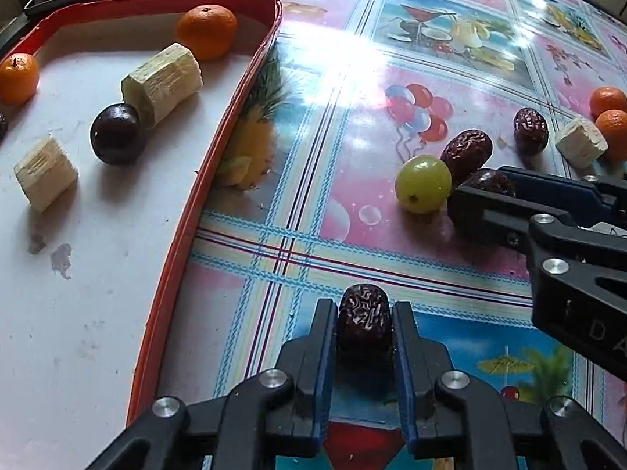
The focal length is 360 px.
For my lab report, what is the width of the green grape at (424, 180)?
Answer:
Around 2cm, I'd say.
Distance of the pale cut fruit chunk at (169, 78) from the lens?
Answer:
That's 14cm.
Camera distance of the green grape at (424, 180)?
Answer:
14cm or so.
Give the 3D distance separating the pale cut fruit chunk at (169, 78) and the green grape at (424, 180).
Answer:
Close to 13cm.
